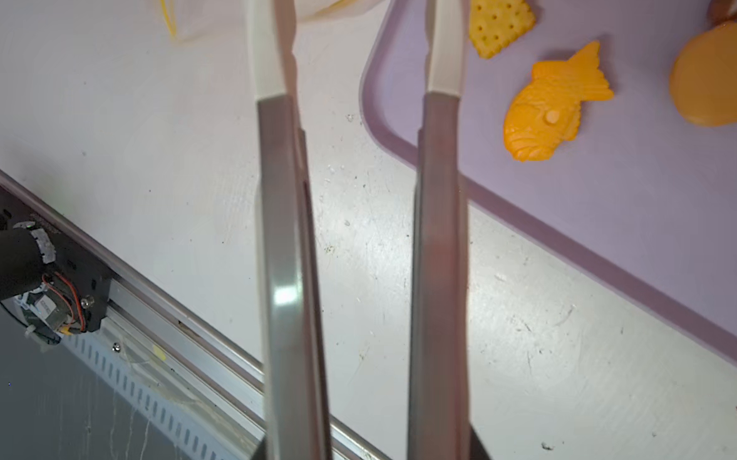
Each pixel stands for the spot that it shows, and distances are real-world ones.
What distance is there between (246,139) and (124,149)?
0.138 m

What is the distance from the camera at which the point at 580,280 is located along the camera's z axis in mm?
242

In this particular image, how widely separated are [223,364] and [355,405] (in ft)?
0.411

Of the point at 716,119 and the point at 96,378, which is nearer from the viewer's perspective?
the point at 716,119

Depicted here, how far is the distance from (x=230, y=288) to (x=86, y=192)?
0.186 m

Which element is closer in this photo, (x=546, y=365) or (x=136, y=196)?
(x=546, y=365)

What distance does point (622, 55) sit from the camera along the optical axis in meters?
0.208

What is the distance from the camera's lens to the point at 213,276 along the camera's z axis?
0.363 m

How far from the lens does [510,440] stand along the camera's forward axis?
0.926ft

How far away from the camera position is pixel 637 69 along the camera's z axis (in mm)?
207

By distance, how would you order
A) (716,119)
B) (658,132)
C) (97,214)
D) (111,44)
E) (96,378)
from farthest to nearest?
1. (96,378)
2. (97,214)
3. (111,44)
4. (658,132)
5. (716,119)

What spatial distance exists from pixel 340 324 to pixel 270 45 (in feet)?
0.845

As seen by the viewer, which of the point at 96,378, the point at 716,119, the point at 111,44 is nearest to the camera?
the point at 716,119

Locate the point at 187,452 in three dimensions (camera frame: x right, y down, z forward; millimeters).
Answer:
(-169, 192, 417)

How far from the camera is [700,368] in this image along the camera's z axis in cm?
22.6

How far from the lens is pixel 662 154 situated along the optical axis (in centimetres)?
21.1

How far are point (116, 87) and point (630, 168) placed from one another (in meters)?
0.401

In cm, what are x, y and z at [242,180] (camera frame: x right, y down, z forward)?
(-9.9, -3.7, 32.9)

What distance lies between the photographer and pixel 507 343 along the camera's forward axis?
269 mm

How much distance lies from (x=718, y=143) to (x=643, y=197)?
0.040 metres

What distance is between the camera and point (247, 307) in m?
0.354

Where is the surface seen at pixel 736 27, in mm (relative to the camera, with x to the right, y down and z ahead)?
(163, -84, 177)

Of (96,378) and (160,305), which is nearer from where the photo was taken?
(160,305)
